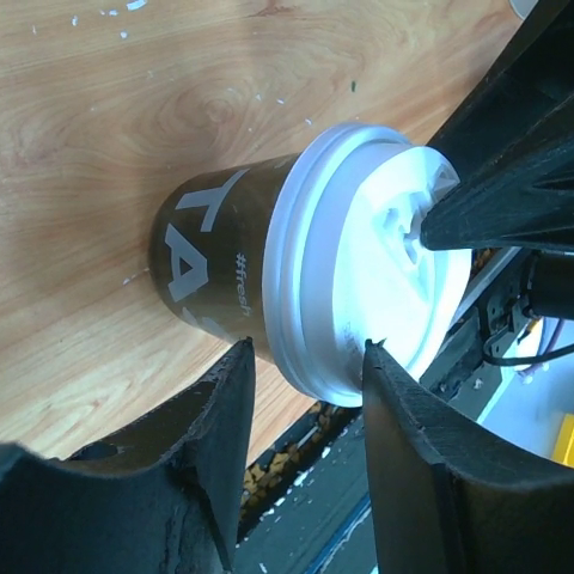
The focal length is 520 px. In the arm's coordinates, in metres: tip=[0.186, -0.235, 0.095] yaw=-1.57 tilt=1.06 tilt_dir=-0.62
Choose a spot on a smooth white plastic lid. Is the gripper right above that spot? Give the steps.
Smooth white plastic lid: at (360, 286)
Going straight down, the gripper lands at: (307, 352)
Offset right in the image ≈ 0.005 m
Offset up in the image ≈ 0.020 m
Image right, in the arm's axes = (cos(yaw), sin(yaw)) = (cos(-1.57), sin(-1.57)) = (0.001, -1.000)
Image up, in the arm's axes = (-sin(yaw), cos(yaw)) = (1.000, 0.001)
Move = offset right * image right + offset up * image up = 0.005 * (0.001, -1.000) + 0.020 * (1.000, 0.001) = (0.020, -0.005) m
Goal = tip + move = (0.186, -0.235) + (0.020, -0.005) = (0.206, -0.240) m
Length of the move = sqrt(0.020^2 + (-0.005)^2) = 0.021 m
Lined up (within 0.02 m)? 0.021 >= 0.02, so no
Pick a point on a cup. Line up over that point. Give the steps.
Cup: at (293, 266)
Going straight down, the gripper lands at: (307, 352)
Offset right in the image ≈ -0.012 m
Offset up in the image ≈ 0.026 m
Image right, in the arm's axes = (cos(yaw), sin(yaw)) = (cos(-1.57), sin(-1.57)) = (0.001, -1.000)
Image up, in the arm's axes = (-sin(yaw), cos(yaw)) = (1.000, 0.001)
Move = offset right * image right + offset up * image up = -0.012 * (0.001, -1.000) + 0.026 * (1.000, 0.001) = (0.026, 0.012) m
Goal = tip + move = (0.186, -0.235) + (0.026, 0.012) = (0.212, -0.223) m
Length of the move = sqrt(0.026^2 + 0.012^2) = 0.029 m
Lined up before the move (within 0.02 m)? 0.029 >= 0.02, so no
